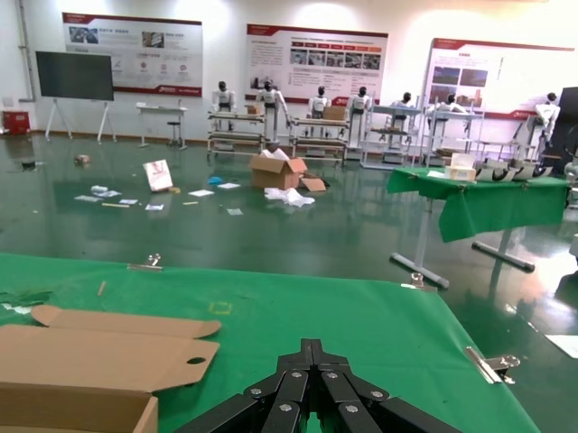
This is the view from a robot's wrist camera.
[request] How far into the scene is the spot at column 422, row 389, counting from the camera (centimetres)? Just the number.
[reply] 44.2
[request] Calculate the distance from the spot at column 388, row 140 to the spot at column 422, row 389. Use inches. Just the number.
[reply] 223.9
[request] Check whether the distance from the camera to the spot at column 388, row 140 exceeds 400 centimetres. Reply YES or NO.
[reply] YES
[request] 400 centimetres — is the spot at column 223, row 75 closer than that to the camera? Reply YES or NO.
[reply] NO
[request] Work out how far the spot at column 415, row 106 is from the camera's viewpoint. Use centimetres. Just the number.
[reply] 546.5
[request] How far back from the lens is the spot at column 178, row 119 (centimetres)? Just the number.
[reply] 587.4
